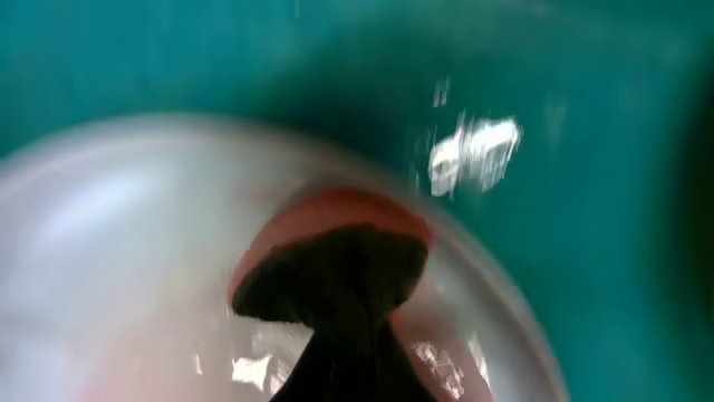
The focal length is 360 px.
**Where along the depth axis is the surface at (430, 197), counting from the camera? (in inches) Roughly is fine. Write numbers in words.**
four inches

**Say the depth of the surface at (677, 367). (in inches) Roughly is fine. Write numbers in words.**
four inches

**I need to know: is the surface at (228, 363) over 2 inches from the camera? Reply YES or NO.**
YES

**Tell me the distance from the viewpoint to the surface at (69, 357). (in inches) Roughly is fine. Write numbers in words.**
four inches

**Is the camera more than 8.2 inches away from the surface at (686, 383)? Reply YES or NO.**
NO

